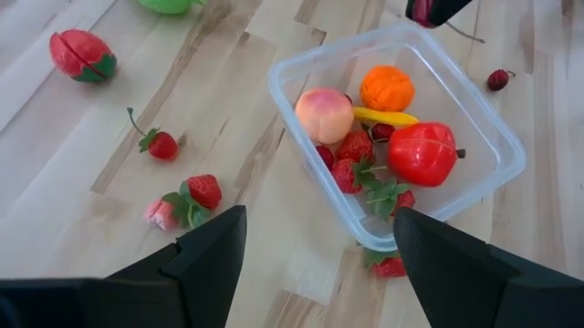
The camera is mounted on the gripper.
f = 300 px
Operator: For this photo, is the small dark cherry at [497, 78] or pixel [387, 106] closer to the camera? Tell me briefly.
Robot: Going with pixel [387, 106].
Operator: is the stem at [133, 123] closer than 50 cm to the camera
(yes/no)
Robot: yes
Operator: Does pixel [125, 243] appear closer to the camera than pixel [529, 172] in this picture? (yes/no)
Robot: yes
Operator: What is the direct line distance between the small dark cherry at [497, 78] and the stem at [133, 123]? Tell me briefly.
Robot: 39.7 cm
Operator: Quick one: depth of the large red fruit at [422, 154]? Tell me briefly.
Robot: Depth: 25.2 cm.
